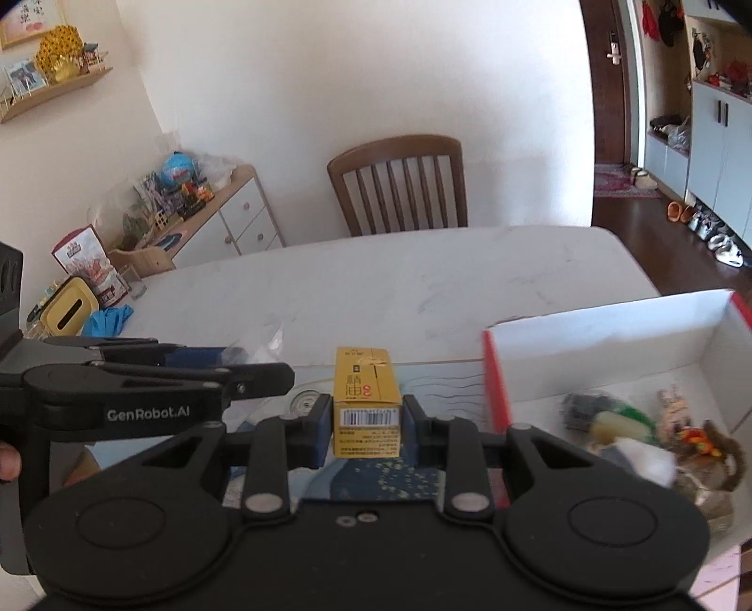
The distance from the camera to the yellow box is fourteen centimetres.
